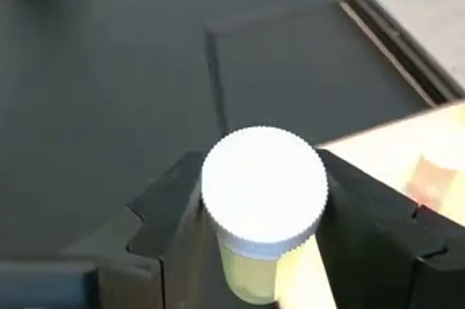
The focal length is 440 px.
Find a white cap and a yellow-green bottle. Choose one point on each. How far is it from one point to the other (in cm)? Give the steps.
White cap: at (266, 183), depth: about 9.0 cm
Yellow-green bottle: at (254, 251), depth: about 8.7 cm
Gap across the image: about 1.3 cm
Depth gap = 9.0 - 8.7 = 0.3 cm
Straight-line distance = sqrt(gap across the image^2 + depth gap^2) = sqrt(1.3^2 + 0.3^2) = 1.3 cm
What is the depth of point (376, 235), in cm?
6.8
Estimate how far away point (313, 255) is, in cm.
27.2
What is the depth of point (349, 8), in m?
0.489
